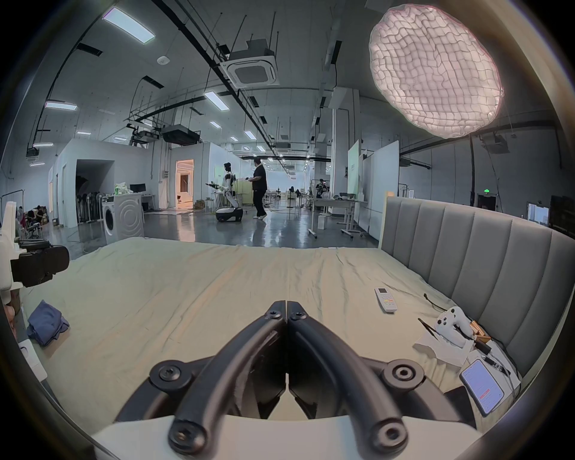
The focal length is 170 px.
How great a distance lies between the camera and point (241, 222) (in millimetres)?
4439

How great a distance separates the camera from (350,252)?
0.97m

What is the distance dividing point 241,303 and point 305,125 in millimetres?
8206

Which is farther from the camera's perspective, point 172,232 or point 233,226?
point 233,226

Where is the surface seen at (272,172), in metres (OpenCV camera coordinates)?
(-0.639, -2.438, 6.935)

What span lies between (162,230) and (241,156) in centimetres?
520.6

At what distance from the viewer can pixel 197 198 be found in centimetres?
649.9

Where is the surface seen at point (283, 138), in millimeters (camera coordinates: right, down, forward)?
(-188, -4297, 7278)

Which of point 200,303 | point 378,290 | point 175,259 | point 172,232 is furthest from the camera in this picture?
point 172,232

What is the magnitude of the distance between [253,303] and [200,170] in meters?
7.36

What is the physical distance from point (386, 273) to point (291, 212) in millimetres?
5499

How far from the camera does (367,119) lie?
5.51 meters

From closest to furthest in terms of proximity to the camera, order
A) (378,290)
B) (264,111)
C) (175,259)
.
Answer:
(378,290) → (175,259) → (264,111)

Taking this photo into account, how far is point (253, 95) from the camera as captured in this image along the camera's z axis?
5.29 m

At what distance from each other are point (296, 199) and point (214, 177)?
3639mm

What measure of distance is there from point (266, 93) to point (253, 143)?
243.7cm

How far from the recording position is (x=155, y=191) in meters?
5.69

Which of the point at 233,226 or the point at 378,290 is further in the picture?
the point at 233,226

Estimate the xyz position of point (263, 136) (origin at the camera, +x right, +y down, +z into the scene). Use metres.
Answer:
(-1.064, -4.198, 6.844)

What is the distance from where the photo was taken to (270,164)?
690.8cm

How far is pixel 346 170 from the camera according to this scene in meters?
5.39

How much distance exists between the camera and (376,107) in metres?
5.06

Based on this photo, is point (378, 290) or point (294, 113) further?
point (294, 113)
